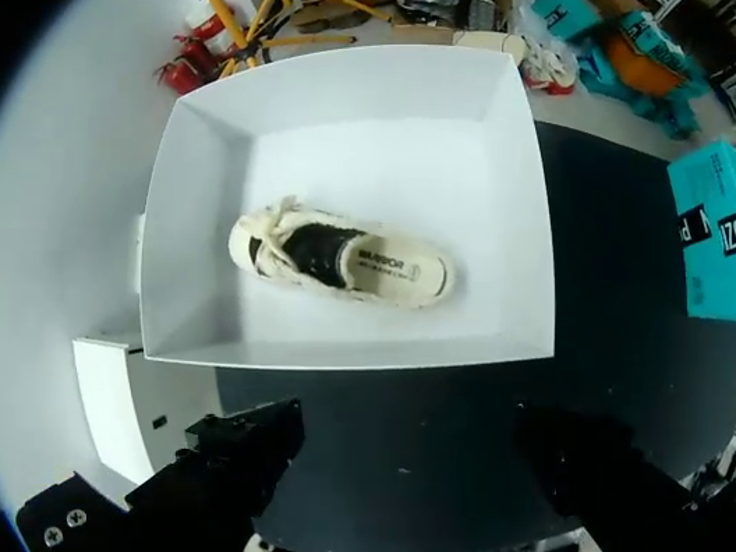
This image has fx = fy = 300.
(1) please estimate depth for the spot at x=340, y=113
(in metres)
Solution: 0.348
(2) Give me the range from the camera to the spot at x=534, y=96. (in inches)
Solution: 42.4
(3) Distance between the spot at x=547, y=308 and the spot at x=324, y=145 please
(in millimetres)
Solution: 332
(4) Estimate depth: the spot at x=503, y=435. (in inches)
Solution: 12.2
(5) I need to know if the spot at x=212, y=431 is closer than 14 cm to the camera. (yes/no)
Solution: Yes.
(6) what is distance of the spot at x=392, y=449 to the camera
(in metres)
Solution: 0.328
